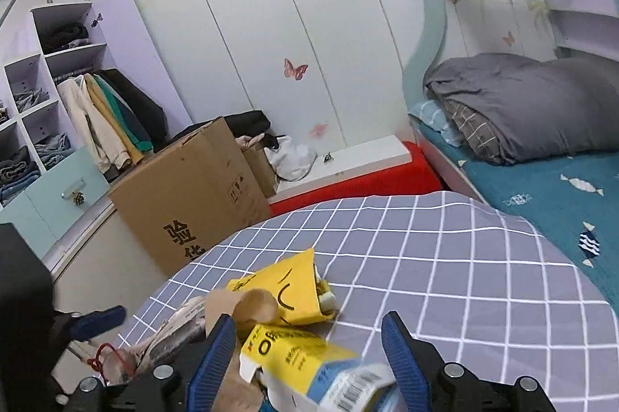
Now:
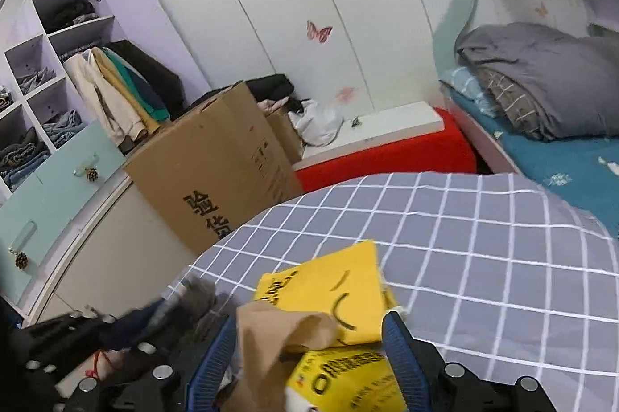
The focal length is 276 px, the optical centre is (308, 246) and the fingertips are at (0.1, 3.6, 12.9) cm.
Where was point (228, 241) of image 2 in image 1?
[202, 259]
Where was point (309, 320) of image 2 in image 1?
[254, 295]
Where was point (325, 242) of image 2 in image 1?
[282, 255]
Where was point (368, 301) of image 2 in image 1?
[303, 288]
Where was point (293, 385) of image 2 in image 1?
[244, 350]
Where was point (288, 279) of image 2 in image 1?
[248, 280]
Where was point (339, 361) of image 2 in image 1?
[280, 332]
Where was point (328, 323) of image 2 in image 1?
[270, 300]
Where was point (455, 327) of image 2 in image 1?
[383, 313]
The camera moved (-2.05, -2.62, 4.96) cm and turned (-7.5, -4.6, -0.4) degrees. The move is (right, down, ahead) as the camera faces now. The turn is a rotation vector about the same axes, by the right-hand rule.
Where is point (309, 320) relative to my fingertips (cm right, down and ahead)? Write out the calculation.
Match in image 1: (254, 295)
Lens distortion: small
Corrected for the turn = (254, 295) rotated by (7.5, 4.6, 0.4) degrees = (277, 258)
Shift in y = 258 - 320 = -62 px
Pixels from centre = 258 - 246 = 12 px
Depth = (focal length · move down - pixels from centre · move ahead) / shift = (276 · (-2.62) - 12 · 4.96) / (-62) = (-723.12 - 59.52) / (-62) = -782.64 / (-62) = 12.6 cm
Right of the camera = (x - centre x) · depth / focal length = (309 - 308) · 12.6 / 276 = 0.0 cm
Down from the camera = (y - centre y) · depth / focal length = (320 - 246) · 12.6 / 276 = 3.4 cm
Offset = (right, down, depth) - fingertips = (0.0, 3.4, 12.6) - (0.1, 3.6, 12.9) = (-0.1, -0.2, -0.3) cm
Between the fingers? yes
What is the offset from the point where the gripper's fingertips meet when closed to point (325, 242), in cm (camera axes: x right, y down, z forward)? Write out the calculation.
Match in image 1: (282, 255)
Lens distortion: small
Corrected for the turn = (282, 255) rotated by (7.5, 4.6, 0.4) degrees = (304, 219)
Shift in y = 219 - 242 = -23 px
Pixels from centre = 219 - 246 = -27 px
Depth = (focal length · move down - pixels from centre · move ahead) / shift = (276 · (-2.62) - (-27) · 4.96) / (-23) = (-723.12 - (-133.92)) / (-23) = -589.2 / (-23) = 25.6 cm
Right of the camera = (x - centre x) · depth / focal length = (325 - 308) · 25.6 / 276 = 1.6 cm
Down from the camera = (y - centre y) · depth / focal length = (242 - 246) · 25.6 / 276 = -0.4 cm
Offset = (right, down, depth) - fingertips = (1.6, -0.4, 25.6) - (0.1, 3.6, 12.9) = (1.5, -4.0, 12.7) cm
Between the fingers? no
